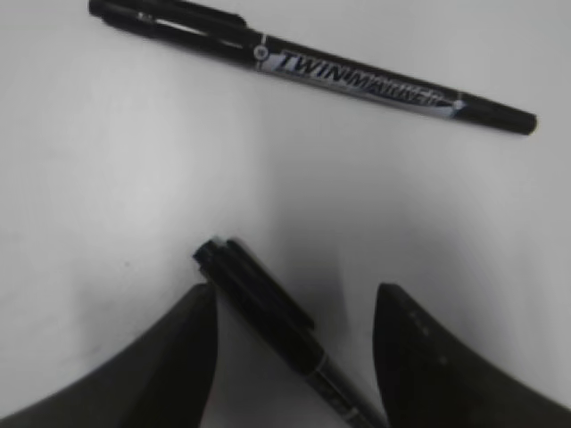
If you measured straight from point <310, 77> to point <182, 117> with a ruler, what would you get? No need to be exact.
4 centimetres.
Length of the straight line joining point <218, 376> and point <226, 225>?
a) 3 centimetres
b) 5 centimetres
b)
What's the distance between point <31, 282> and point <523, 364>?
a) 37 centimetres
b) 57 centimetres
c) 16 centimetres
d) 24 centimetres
c)
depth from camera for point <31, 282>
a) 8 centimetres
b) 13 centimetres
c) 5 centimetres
b)
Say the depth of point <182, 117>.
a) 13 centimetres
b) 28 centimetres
a)
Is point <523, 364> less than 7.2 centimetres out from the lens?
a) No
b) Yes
a)
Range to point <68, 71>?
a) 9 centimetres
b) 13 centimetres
b)
